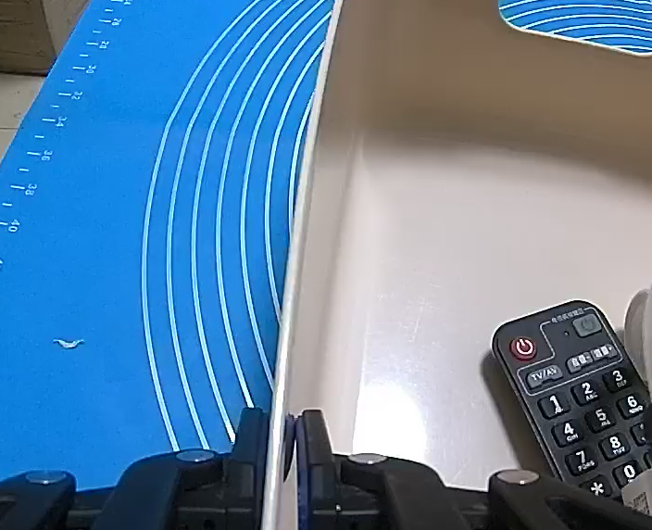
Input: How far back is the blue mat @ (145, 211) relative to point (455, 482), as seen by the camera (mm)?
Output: 53 millimeters
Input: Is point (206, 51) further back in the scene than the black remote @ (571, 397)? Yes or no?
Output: yes
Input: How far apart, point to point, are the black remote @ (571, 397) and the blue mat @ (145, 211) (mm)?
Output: 182 millimeters
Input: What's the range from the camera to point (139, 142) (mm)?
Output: 300 millimeters
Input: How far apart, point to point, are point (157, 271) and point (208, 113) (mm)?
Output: 89 millimeters
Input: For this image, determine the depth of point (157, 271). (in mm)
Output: 264 millimeters
